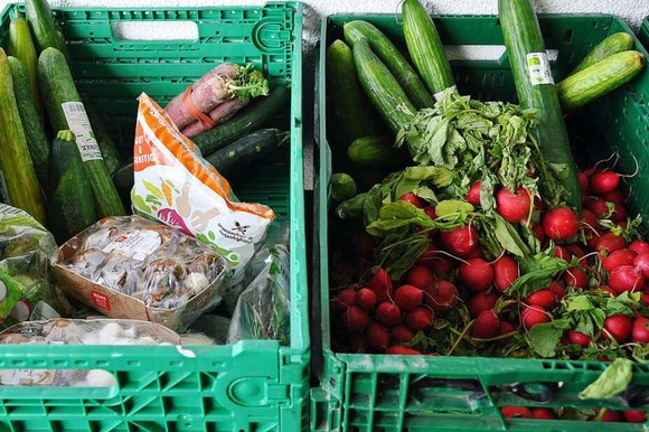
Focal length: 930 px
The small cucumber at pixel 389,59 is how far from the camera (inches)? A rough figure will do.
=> around 46in
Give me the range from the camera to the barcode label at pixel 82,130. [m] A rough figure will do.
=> around 1.11m
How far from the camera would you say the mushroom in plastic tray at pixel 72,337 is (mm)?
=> around 884mm
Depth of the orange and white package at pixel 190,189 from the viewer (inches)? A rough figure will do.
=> around 39in
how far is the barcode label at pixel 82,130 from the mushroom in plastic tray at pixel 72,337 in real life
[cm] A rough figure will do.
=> around 31cm
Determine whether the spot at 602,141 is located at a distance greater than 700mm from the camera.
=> yes
